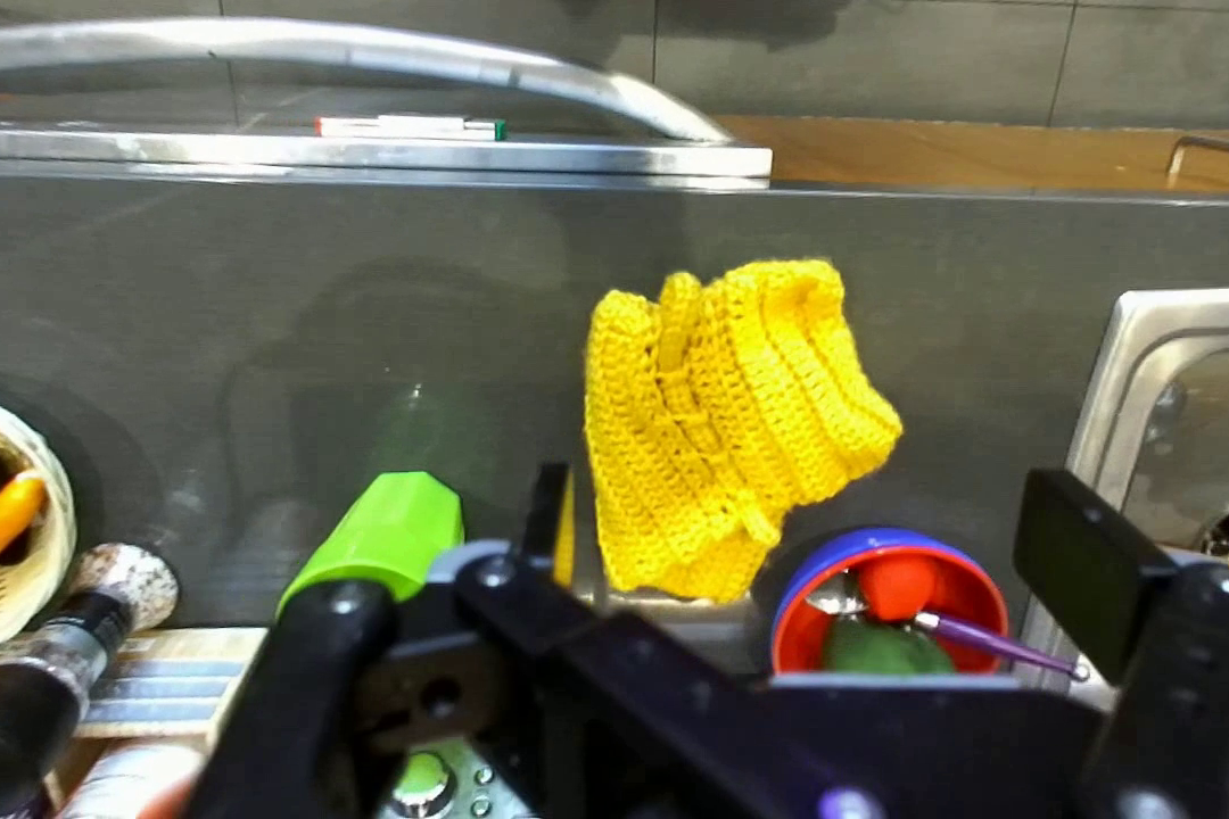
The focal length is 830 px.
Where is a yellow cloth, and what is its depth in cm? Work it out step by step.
Location: (739, 416)
Edge pixels: (588, 449), (896, 413)
Size in pixels = √((896 - 588)² + (449 - 413)²) = 310 px
Physical size ≈ 16.8 cm
Distance = focal length · physical size / size in pixels = 830 · 16.8 / 310 = 45.0 cm
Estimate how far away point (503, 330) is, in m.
0.46
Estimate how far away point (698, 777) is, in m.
0.08
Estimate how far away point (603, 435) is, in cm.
44.5
